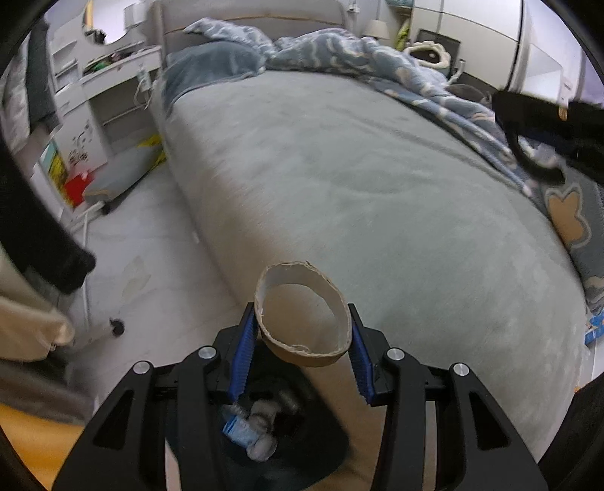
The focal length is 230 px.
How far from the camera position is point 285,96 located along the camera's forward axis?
46.2 centimetres

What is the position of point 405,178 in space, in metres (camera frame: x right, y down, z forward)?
(0.132, -0.089, 0.261)

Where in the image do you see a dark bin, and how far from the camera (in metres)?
[263,434], 0.374 metres

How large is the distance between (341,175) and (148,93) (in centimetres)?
136.7

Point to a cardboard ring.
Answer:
(302, 315)

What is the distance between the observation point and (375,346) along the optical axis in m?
0.083

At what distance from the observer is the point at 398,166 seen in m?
0.278

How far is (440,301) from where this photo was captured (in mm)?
161

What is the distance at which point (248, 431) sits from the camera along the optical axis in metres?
0.374

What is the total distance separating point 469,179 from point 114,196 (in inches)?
49.60

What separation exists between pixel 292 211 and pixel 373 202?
0.085 meters

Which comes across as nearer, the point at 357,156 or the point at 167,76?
the point at 357,156

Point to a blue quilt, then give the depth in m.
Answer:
[340, 53], 0.637 m

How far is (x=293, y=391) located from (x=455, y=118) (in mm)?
749

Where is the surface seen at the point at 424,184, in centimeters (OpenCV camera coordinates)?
(15.9, -8.4, 25.8)

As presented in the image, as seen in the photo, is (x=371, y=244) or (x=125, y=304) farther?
(x=125, y=304)

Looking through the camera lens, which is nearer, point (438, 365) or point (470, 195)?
point (438, 365)

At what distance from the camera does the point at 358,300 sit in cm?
17.4

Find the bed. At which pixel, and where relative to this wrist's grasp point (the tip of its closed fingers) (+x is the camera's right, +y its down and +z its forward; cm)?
[378,181], offset (9.2, -11.5, 12.2)

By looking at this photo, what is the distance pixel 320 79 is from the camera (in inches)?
25.25

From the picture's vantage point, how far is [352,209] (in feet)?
0.739
